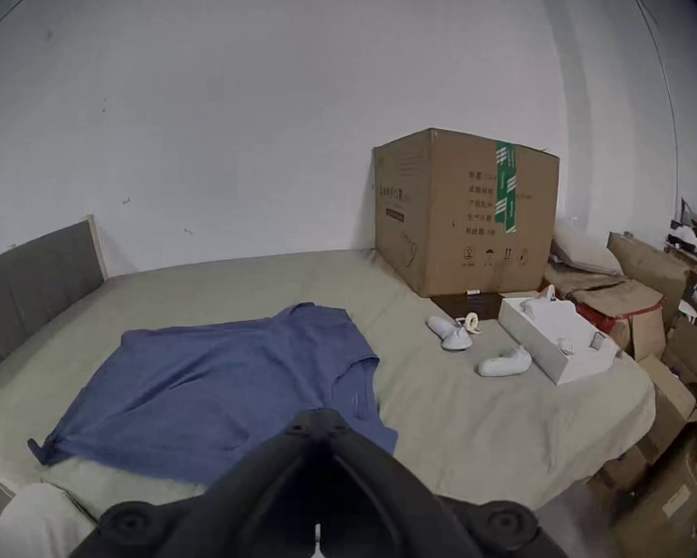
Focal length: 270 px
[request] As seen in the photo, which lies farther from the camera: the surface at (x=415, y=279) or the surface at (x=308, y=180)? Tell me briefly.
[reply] The surface at (x=308, y=180) sits farther back.
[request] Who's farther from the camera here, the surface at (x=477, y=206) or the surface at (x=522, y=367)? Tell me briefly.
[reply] I think the surface at (x=477, y=206).
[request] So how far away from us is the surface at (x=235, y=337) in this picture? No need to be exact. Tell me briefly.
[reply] Around 59 cm.
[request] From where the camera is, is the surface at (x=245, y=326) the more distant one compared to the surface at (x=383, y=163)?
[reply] No.
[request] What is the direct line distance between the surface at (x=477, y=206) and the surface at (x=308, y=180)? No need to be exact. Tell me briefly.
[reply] ~78 cm
